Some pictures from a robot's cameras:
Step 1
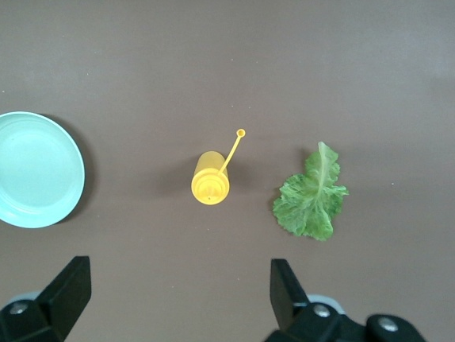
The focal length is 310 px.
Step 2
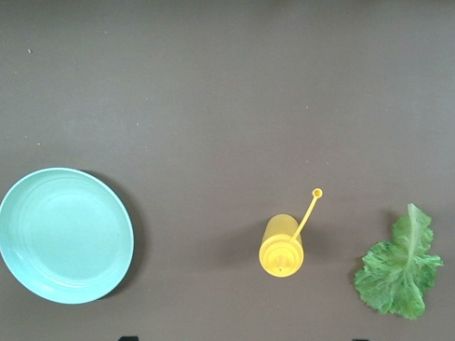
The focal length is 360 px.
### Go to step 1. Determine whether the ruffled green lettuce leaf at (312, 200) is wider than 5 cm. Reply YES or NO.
YES

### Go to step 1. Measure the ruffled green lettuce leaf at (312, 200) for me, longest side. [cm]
It comes to about 15.7 cm.

